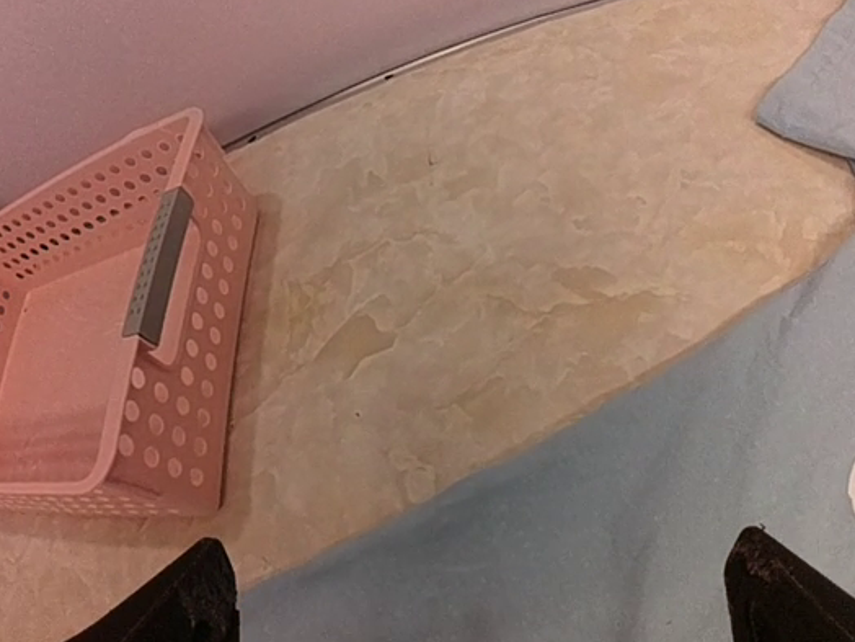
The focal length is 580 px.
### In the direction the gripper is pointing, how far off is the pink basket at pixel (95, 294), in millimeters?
261 mm

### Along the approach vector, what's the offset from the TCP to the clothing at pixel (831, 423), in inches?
3.2 in

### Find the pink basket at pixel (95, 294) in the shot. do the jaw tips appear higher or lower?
Lower

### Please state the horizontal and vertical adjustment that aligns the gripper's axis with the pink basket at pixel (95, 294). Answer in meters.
Left: 0.275 m, then down: 0.077 m

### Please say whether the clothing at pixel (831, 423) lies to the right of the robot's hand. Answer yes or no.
Yes

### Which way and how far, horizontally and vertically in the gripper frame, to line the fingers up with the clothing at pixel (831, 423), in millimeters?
Right: 136 mm, then down: 41 mm

